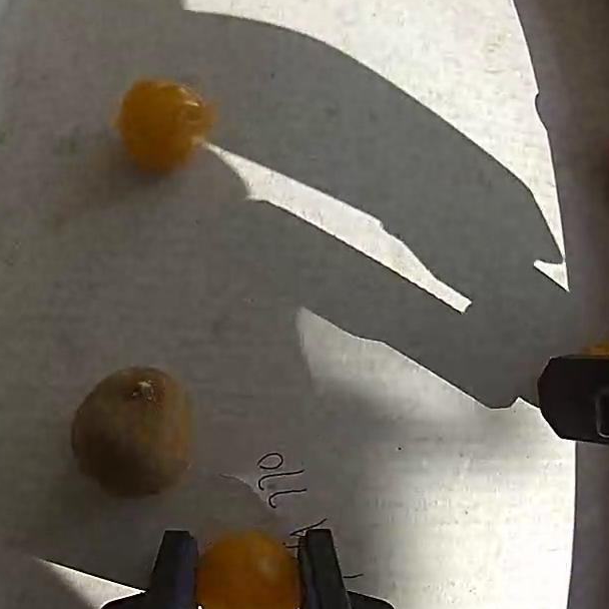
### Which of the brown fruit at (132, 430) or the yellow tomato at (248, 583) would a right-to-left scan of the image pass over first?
The yellow tomato.

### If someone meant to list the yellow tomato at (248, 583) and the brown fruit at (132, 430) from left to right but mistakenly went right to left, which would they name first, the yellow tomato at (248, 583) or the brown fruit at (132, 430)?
The yellow tomato.

